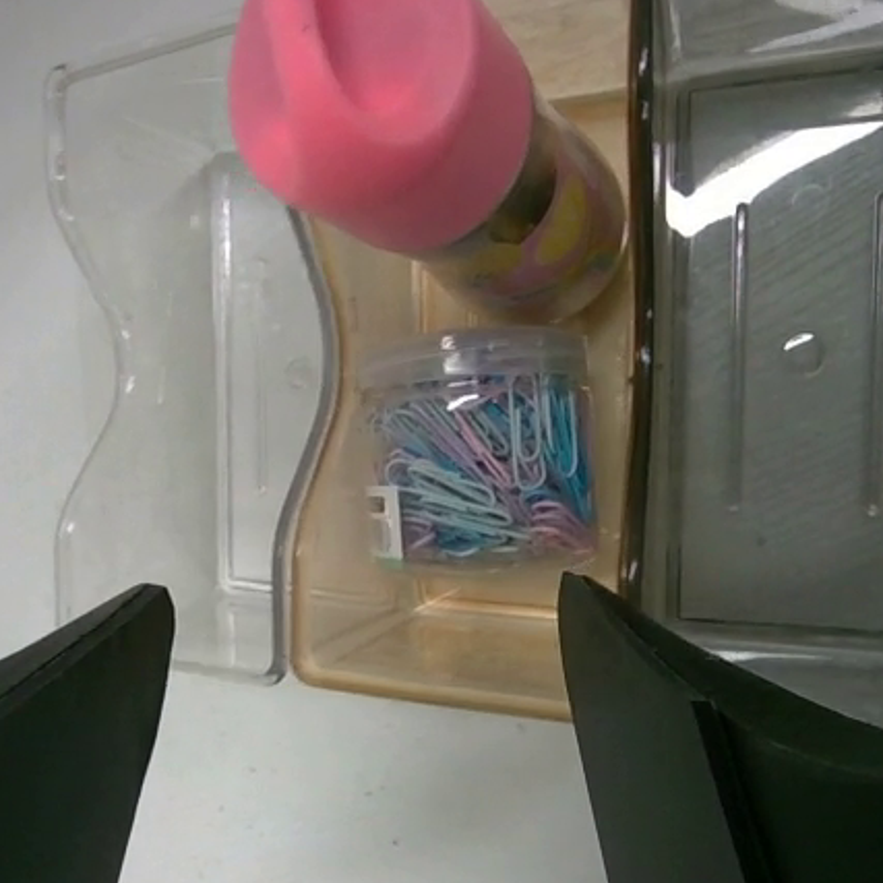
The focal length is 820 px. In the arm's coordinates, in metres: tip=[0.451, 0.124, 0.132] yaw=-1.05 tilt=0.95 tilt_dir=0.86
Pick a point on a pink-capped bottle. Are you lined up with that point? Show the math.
Pink-capped bottle: at (391, 114)
Where the gripper would land if lowered vertically: (463, 572)
Error right in the picture: about 0.022 m (measured parallel to the ground, though from here the point appears left of the landing spot)
Error up in the picture: about 0.072 m
Picture right, in the arm's axes = (cos(yaw), sin(yaw)) = (cos(-1.05), sin(-1.05)) = (0.498, -0.867)
Picture up, in the arm's axes = (-sin(yaw), cos(yaw)) = (0.867, 0.498)
Move = error right * picture right + error up * picture up = 0.022 * (0.498, -0.867) + 0.072 * (0.867, 0.498) = (0.073, 0.017) m
Goal = tip + move = (0.451, 0.124) + (0.073, 0.017) = (0.524, 0.141) m
Distance to move = sqrt(0.073^2 + 0.017^2) = 0.075 m
Lined up (within 0.02 m)? 0.075 >= 0.02, so no
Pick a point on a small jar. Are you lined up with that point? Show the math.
Small jar: at (478, 414)
Where the gripper would land if lowered vertically: (463, 572)
Error right in the picture: about 0.005 m
Error up in the picture: about 0.037 m
Picture right, in the arm's axes = (cos(yaw), sin(yaw)) = (cos(-1.05), sin(-1.05)) = (0.498, -0.867)
Picture up, in the arm's axes = (-sin(yaw), cos(yaw)) = (0.867, 0.498)
Move = error right * picture right + error up * picture up = 0.005 * (0.498, -0.867) + 0.037 * (0.867, 0.498) = (0.035, 0.014) m
Goal = tip + move = (0.451, 0.124) + (0.035, 0.014) = (0.486, 0.138) m
Distance to move = sqrt(0.035^2 + 0.014^2) = 0.038 m
Lined up (within 0.02 m)? 0.038 >= 0.02, so no
